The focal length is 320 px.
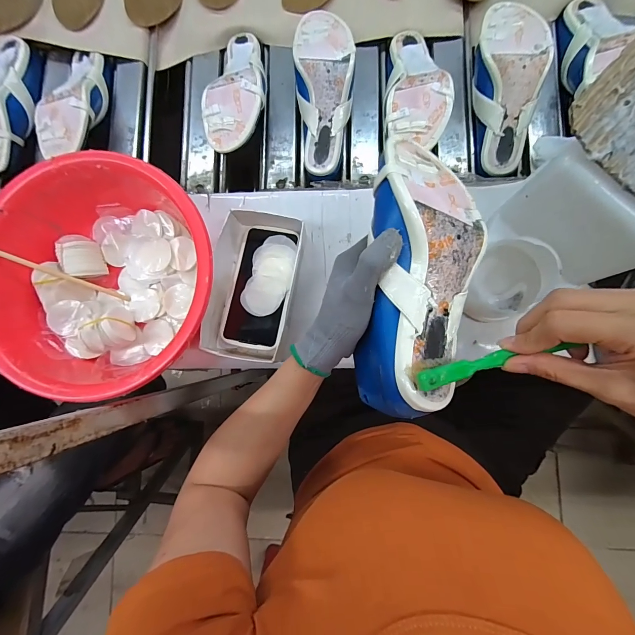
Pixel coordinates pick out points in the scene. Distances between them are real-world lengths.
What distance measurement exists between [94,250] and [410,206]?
1.427 feet

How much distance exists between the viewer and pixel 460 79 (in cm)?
50.8

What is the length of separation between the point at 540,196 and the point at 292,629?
40.8 cm

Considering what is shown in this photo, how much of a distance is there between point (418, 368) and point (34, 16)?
89.7 cm

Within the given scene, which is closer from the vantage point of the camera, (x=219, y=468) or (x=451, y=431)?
(x=219, y=468)

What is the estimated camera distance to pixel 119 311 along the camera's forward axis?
436 mm

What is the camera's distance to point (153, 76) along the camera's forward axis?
0.56 m

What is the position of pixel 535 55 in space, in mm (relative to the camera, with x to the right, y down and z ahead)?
(290, -349, 431)

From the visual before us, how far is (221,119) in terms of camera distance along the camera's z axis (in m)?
0.47

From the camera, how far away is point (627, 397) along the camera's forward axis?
7.43 inches

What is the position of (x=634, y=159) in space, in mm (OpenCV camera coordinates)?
(268, -134, 273)

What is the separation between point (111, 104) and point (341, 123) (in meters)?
0.40

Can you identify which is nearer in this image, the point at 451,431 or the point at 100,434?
the point at 100,434

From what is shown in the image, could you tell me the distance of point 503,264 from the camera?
0.43 metres

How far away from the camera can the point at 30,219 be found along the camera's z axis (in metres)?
0.41

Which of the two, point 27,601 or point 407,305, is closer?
point 407,305

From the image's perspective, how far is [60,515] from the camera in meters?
0.54

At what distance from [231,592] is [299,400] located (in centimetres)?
14.8

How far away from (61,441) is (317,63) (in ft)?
1.81

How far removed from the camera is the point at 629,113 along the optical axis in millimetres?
278

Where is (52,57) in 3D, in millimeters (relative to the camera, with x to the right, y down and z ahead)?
(-463, -455, 566)

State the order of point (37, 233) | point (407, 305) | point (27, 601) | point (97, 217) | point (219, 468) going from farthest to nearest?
point (27, 601) → point (97, 217) → point (37, 233) → point (219, 468) → point (407, 305)

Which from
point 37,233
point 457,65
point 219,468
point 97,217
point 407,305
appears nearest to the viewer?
point 407,305
